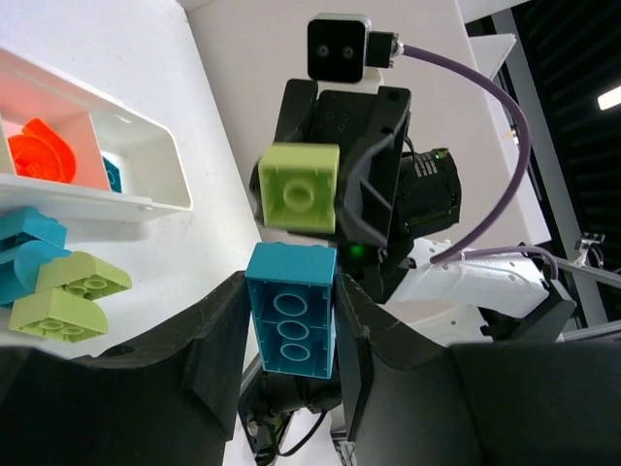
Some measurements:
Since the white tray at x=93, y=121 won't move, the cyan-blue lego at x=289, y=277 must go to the left in the image to meet it.
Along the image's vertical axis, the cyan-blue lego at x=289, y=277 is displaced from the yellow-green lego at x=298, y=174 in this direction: down.
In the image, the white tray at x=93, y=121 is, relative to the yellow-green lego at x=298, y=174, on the left.
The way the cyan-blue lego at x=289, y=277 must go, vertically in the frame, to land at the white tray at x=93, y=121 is up.
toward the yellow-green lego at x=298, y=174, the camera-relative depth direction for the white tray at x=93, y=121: closer
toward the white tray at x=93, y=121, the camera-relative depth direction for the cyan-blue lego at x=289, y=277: farther
